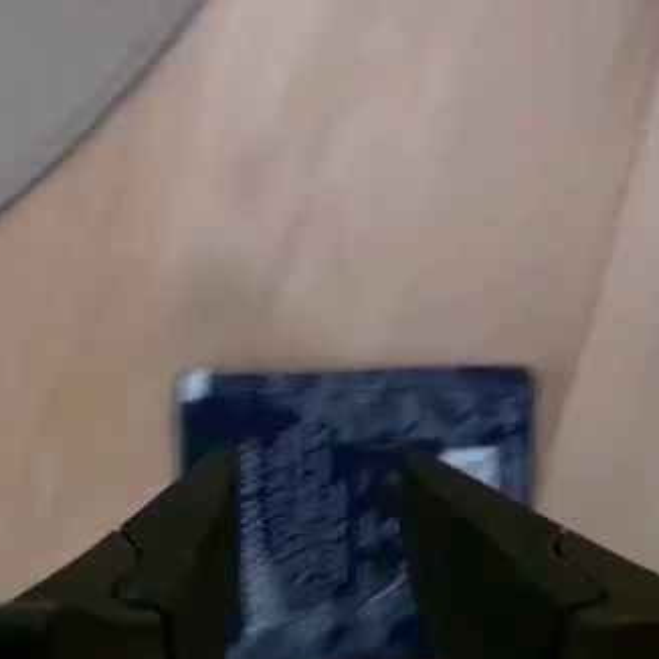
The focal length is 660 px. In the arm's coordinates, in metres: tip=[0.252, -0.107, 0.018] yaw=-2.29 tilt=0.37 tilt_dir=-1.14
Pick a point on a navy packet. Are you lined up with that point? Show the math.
Navy packet: pixel (356, 465)
Going straight down, the gripper lands at: (292, 461)
Error right in the picture ≈ 0.014 m
Error up in the picture ≈ -0.001 m
Picture right, in the arm's axes = (cos(yaw), sin(yaw)) = (cos(-2.29), sin(-2.29)) = (-0.659, -0.752)
Picture up, in the arm's axes = (-sin(yaw), cos(yaw)) = (0.752, -0.659)
Move = error right × picture right + error up × picture up = 0.014 × (-0.659, -0.752) + (-0.001) × (0.752, -0.659) = (-0.010, -0.010) m
Target = tip + move = (0.252, -0.107) + (-0.010, -0.010) = (0.242, -0.117) m
Distance to move = √((-0.010)² + (-0.010)²) = 0.014 m
Lined up (within 0.02 m)? 0.014 < 0.02, so yes
